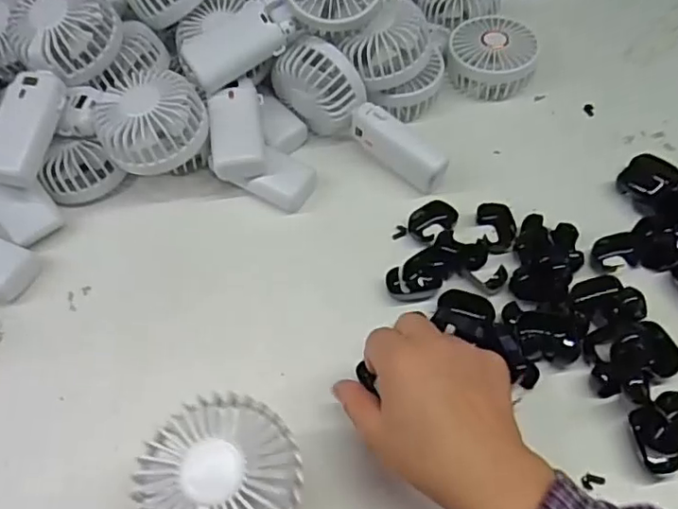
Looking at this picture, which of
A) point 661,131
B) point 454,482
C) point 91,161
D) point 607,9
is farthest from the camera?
point 607,9

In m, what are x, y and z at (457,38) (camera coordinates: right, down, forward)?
(0.119, -0.217, 0.590)

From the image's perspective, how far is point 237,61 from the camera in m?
0.494

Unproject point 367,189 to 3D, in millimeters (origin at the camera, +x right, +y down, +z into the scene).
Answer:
(26, -59, 532)

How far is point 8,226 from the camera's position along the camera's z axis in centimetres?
48.5

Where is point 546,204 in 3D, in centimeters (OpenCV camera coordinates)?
(18.1, -4.3, 51.3)

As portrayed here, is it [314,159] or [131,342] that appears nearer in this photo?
[131,342]

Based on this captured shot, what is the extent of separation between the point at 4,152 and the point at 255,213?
202 millimetres

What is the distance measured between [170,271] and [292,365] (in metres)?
0.138

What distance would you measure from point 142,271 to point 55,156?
0.123m

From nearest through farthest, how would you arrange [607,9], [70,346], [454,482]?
[454,482], [70,346], [607,9]

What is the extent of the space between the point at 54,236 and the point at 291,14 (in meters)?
0.276

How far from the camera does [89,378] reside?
44.2 centimetres

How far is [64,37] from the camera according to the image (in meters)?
0.478

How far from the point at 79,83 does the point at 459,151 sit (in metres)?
0.342

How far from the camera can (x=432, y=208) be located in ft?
1.664

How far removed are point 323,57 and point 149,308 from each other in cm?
25.7

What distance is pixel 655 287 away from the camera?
1.527 ft

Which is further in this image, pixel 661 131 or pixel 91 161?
pixel 661 131

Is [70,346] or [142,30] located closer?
[70,346]

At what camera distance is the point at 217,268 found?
499 mm

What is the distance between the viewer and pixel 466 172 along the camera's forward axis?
539 millimetres

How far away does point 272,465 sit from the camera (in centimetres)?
30.3
